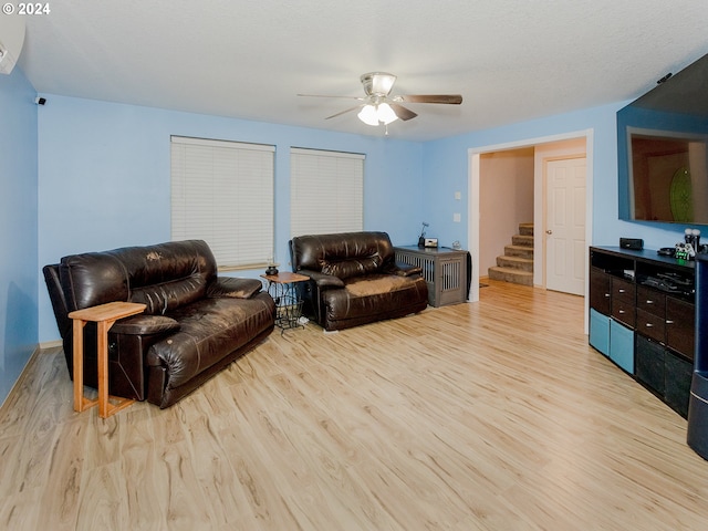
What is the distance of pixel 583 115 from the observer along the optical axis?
4.16 metres

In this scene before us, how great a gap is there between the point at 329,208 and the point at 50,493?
4.29 m

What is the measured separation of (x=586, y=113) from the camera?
413 cm

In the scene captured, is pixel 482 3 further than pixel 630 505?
Yes

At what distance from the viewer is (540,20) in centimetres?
223

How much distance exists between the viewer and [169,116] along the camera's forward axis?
13.9 ft

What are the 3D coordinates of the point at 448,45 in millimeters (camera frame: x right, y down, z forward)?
(637, -1478, 2574)

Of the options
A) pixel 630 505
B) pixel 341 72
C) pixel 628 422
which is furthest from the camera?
pixel 341 72

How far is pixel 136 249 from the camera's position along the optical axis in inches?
135

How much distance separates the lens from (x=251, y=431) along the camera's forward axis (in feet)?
7.73

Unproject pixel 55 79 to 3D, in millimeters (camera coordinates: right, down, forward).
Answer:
(-2514, -1572, 3225)

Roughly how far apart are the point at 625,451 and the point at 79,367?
3.39 metres

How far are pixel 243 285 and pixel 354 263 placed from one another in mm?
1674

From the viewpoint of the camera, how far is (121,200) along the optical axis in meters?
4.02

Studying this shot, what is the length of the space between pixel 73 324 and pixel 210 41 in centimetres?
210

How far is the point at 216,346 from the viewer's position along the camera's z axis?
9.62 feet

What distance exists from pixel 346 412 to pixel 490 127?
14.0ft

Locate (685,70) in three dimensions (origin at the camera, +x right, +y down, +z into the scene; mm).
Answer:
(2204, -1299, 2543)

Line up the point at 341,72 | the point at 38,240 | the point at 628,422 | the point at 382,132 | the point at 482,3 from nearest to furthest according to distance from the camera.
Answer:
the point at 482,3 < the point at 628,422 < the point at 341,72 < the point at 38,240 < the point at 382,132

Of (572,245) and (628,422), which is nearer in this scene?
(628,422)

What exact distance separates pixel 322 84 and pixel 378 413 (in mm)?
2734

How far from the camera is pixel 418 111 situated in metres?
4.24

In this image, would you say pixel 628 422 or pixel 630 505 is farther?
pixel 628 422
